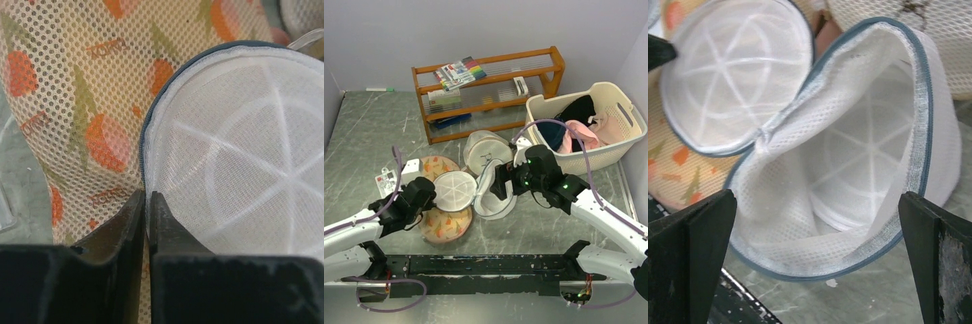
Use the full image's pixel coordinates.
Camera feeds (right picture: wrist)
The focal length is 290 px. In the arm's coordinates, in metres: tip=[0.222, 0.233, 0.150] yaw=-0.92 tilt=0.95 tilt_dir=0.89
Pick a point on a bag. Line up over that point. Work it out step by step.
Bag: pixel (854, 155)
Going straight down, the gripper lands at: (867, 186)
Gap right in the picture: about -0.012 m
Gap up in the picture: about 0.029 m
Picture right, in the arm's axes = (cos(yaw), sin(yaw)) = (cos(-0.92), sin(-0.92)) = (0.606, -0.796)
Picture up, in the arm's axes = (-sin(yaw), cos(yaw)) = (0.796, 0.606)
Move = gap right * picture right + gap up * picture up = -0.012 * (0.606, -0.796) + 0.029 * (0.796, 0.606) = (0.016, 0.027) m
Goal = tip + move = (0.222, 0.233) + (0.016, 0.027) = (0.238, 0.260) m
Distance to move = sqrt(0.016^2 + 0.027^2) = 0.031 m
Lined up already (within 0.02 m)? 0.031 >= 0.02, so no
